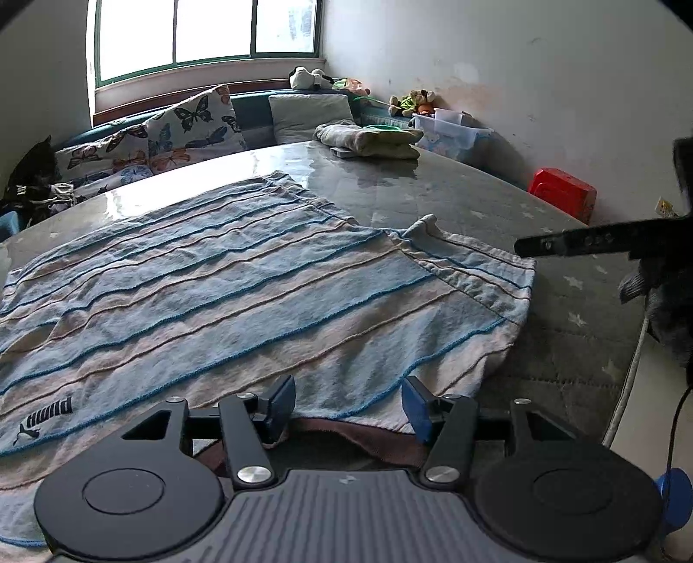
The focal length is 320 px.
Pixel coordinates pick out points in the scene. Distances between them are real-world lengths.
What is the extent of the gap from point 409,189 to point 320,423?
385 mm

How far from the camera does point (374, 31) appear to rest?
6.156 ft

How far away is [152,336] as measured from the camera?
196 millimetres

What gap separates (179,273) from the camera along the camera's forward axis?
254mm

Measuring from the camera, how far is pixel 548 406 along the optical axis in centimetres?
17.4

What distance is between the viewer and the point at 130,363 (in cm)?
17.5

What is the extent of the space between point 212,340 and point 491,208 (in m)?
0.403

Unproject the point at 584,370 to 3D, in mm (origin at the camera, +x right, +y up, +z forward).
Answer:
(180, -53, 196)

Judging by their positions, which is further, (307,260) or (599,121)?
(599,121)

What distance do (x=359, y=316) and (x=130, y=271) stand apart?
22.3 centimetres

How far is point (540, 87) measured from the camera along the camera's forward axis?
3.990 ft

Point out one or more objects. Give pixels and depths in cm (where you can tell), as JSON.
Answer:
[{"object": "clear bin", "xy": [454, 130]}, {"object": "grey star-patterned table", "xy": [552, 278], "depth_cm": 29.3}, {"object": "red stool", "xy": [563, 192], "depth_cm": 112.8}]

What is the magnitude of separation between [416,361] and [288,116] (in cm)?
211.6

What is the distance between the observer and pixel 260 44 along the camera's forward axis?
2.122 metres

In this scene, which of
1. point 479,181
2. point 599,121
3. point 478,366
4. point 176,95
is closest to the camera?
point 478,366

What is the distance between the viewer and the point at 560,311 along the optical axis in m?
0.250

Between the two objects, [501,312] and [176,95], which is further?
[176,95]

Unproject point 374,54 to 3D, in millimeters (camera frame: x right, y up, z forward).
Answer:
(182, 1984, 2002)
